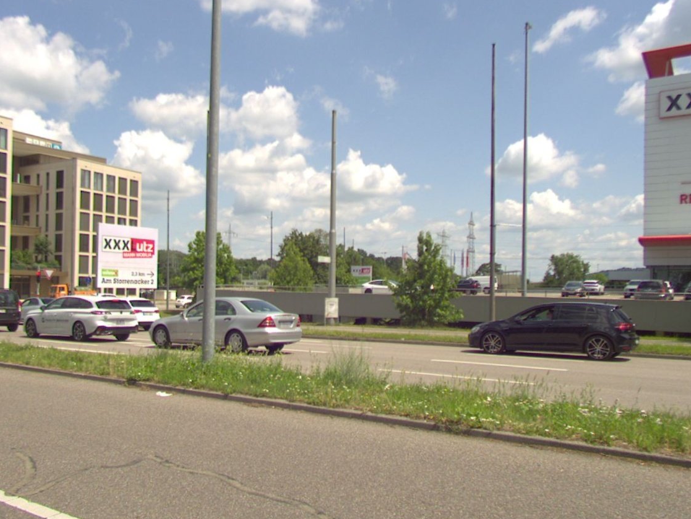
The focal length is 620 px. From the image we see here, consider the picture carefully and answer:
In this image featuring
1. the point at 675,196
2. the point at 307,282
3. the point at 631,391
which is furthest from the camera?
the point at 675,196

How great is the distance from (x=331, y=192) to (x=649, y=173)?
59.7 m

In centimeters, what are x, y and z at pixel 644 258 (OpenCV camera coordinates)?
(3457, -9, 7568)

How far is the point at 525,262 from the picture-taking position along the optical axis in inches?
1197

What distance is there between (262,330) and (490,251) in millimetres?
13215

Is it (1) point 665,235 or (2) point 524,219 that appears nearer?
(2) point 524,219

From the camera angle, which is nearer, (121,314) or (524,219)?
(121,314)

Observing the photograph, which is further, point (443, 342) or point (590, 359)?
point (443, 342)

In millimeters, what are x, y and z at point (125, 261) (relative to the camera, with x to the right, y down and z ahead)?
(-15244, 119, 41549)

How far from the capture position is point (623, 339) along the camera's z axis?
1576 cm

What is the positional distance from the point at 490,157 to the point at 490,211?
81.8 inches

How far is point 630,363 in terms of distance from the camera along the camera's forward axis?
1511 centimetres

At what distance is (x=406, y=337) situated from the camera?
846 inches

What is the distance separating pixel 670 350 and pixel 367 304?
1812cm

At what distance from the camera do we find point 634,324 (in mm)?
15666

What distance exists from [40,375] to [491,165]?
19.8 metres

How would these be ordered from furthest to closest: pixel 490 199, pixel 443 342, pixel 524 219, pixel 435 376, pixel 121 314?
pixel 524 219 > pixel 490 199 > pixel 443 342 > pixel 121 314 > pixel 435 376

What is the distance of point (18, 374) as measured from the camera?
31.9 ft

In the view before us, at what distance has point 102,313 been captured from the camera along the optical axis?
59.4ft

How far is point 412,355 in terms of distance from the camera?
16.1 m

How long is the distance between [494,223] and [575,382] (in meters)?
15.0

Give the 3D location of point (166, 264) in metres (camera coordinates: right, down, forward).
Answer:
(-17.57, 0.48, 59.03)

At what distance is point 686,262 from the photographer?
7363 cm
